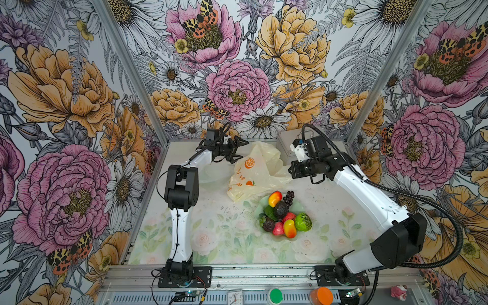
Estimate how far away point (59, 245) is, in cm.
57.4
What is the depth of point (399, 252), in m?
0.42
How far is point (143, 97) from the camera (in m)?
1.01
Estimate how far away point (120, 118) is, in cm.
86.1
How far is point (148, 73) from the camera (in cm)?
95.2
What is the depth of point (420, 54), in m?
0.77
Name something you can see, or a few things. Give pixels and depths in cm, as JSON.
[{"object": "green leaf fruit", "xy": [269, 211], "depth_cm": 86.4}, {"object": "pink red peach", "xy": [278, 230], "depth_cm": 81.5}, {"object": "dark avocado", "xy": [281, 208], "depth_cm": 83.0}, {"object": "dark purple grape bunch", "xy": [288, 199], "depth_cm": 90.5}, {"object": "dark brown mangosteen", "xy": [269, 225], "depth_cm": 80.8}]
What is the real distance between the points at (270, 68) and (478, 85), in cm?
72.2
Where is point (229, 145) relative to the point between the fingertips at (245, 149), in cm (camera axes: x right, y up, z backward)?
-7.6, 1.8, 6.8
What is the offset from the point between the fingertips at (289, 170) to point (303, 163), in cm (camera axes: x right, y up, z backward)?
2.8, 3.6, 11.6
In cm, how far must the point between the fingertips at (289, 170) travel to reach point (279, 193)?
13.9
